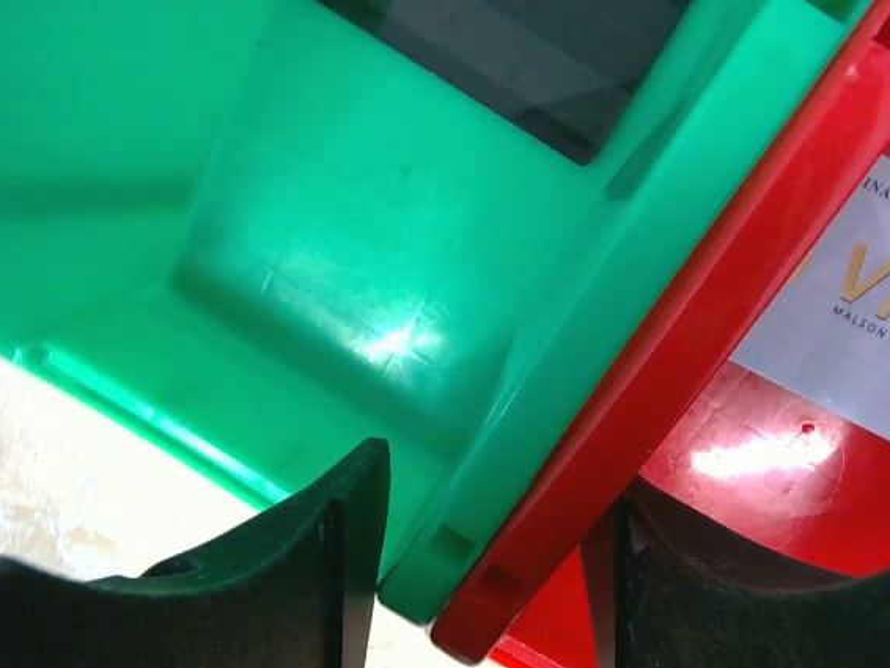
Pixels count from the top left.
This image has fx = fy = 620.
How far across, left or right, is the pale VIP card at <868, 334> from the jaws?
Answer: right 0.097 m
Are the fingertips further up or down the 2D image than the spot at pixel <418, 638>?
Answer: up
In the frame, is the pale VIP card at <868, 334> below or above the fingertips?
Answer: above
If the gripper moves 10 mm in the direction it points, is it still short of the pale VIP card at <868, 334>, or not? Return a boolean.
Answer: true
